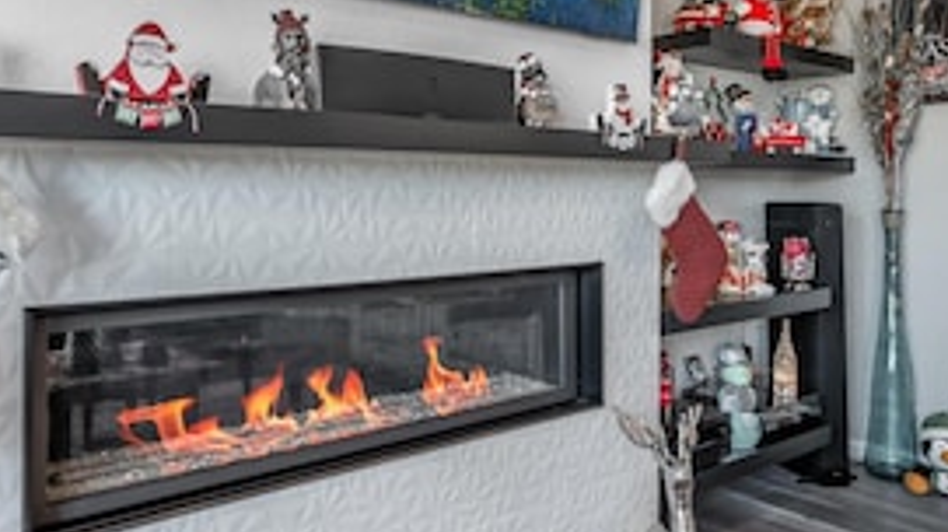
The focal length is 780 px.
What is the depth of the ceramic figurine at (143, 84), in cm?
135.8
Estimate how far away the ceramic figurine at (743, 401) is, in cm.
289.1
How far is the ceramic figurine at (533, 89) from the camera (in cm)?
207.6
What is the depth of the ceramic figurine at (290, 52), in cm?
163.4
